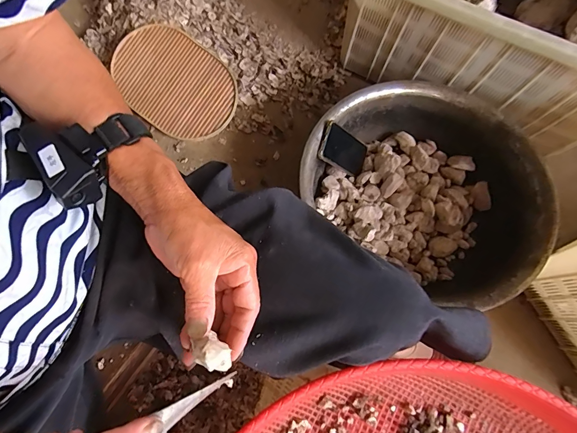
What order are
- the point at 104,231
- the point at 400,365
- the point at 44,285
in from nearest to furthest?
the point at 44,285, the point at 104,231, the point at 400,365

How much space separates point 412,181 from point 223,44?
54.3 centimetres

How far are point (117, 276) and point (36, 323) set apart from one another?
68 mm

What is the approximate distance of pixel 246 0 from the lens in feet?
3.086

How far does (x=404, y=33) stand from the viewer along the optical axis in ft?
2.322

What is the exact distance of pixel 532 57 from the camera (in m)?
0.631

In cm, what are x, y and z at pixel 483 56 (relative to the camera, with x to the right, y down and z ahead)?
(34.8, -28.9, 67.0)

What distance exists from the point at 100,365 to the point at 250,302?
0.234m

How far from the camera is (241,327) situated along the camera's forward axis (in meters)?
0.267

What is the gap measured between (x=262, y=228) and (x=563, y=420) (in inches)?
13.03

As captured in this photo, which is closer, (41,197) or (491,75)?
(41,197)

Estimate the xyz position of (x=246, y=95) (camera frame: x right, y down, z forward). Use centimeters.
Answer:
(-10.6, -29.3, 83.4)

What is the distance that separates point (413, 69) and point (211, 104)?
0.450 m

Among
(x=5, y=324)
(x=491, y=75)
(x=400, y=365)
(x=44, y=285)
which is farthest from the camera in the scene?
(x=491, y=75)

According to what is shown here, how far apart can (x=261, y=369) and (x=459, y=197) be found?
603mm

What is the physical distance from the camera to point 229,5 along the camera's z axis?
0.913m

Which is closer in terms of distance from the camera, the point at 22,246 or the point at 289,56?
the point at 22,246

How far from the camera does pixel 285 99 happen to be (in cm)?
84.5

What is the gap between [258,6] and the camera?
37.29 inches

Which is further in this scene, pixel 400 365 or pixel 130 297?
pixel 400 365

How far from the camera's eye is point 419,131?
79.9cm

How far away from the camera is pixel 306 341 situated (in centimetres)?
29.3

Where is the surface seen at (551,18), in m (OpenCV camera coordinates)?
(0.461, -0.351, 0.668)
